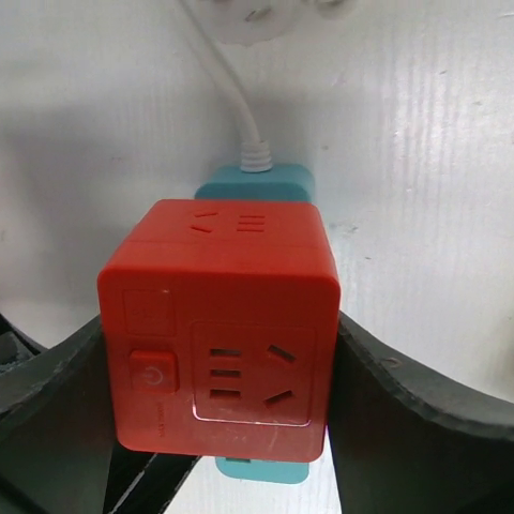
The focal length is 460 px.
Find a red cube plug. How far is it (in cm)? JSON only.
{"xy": [216, 246], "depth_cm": 11.8}
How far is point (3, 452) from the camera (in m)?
0.06
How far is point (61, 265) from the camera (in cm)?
25.4
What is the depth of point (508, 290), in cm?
21.1
